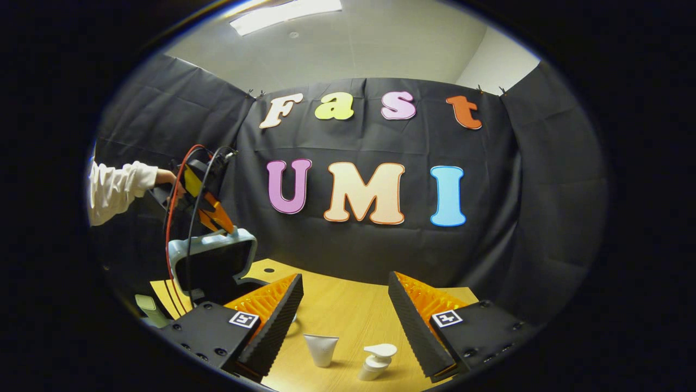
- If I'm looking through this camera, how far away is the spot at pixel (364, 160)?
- 840 mm.
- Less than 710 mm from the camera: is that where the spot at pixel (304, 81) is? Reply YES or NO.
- NO.
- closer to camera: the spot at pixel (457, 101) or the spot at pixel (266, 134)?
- The spot at pixel (457, 101).
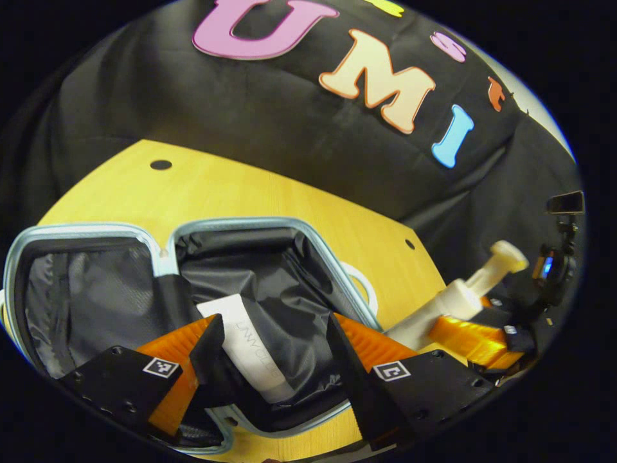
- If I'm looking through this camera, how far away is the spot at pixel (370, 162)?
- 590 mm.
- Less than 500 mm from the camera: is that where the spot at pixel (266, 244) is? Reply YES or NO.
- YES.
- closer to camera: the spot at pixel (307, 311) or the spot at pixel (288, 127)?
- The spot at pixel (307, 311).
